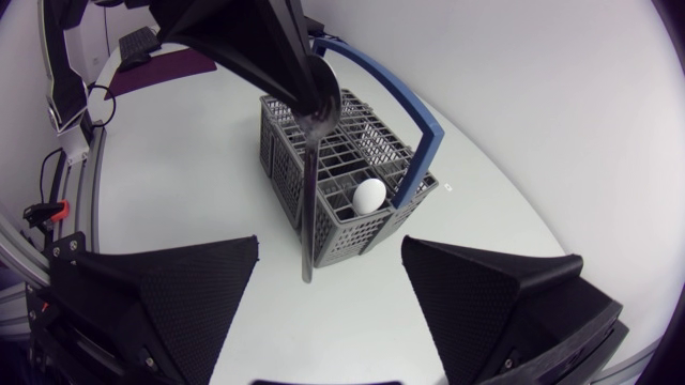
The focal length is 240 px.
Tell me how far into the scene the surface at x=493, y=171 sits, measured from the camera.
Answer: 561 millimetres
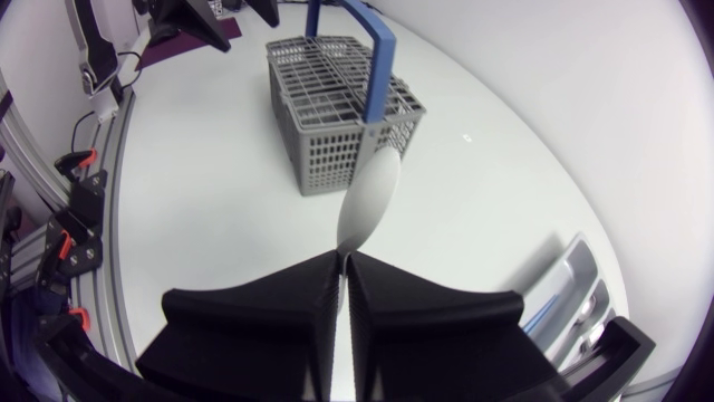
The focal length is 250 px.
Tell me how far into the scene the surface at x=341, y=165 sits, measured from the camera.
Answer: 296 millimetres
